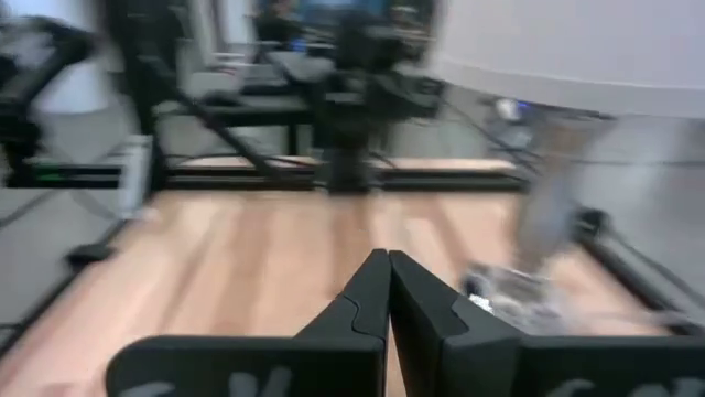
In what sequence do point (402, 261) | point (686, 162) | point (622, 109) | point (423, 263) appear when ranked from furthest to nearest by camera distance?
point (686, 162) → point (423, 263) → point (622, 109) → point (402, 261)

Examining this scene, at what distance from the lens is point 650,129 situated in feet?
13.589

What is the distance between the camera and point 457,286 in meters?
0.473

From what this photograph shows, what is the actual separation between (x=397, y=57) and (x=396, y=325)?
1.455 feet

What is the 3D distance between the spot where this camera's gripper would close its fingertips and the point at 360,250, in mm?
428

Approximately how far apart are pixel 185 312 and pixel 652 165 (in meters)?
3.989

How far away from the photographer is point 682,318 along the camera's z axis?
41.4cm

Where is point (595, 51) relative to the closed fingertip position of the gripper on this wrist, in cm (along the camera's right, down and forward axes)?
(11.9, -9.8, 8.1)

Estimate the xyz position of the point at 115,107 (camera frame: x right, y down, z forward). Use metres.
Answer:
(-2.638, -1.022, 3.930)

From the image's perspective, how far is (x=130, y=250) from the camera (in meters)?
0.505

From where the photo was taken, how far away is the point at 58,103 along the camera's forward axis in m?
3.518

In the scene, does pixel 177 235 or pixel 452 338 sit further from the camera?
pixel 177 235

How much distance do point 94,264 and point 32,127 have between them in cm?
32.8

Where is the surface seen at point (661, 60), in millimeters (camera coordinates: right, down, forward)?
(154, -70, 178)

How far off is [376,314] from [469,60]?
0.222 m

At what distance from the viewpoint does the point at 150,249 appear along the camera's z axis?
0.510 metres

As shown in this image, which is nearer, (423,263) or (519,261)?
(519,261)

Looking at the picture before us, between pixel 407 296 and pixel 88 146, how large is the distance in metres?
3.675

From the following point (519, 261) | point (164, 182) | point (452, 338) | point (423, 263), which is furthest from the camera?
point (164, 182)

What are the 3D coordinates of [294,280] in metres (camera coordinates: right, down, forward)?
(-0.077, 0.105, 0.467)

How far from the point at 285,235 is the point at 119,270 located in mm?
226

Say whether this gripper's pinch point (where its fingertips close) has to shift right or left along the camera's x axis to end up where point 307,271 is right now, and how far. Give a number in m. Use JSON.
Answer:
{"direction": "left", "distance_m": 0.072}

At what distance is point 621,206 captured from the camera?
2.497 meters

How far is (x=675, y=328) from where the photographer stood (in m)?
0.416

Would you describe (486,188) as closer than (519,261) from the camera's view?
No

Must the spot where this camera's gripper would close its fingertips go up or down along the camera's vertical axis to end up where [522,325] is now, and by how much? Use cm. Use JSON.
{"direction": "down", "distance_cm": 11.1}

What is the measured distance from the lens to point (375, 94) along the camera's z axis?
1.468ft
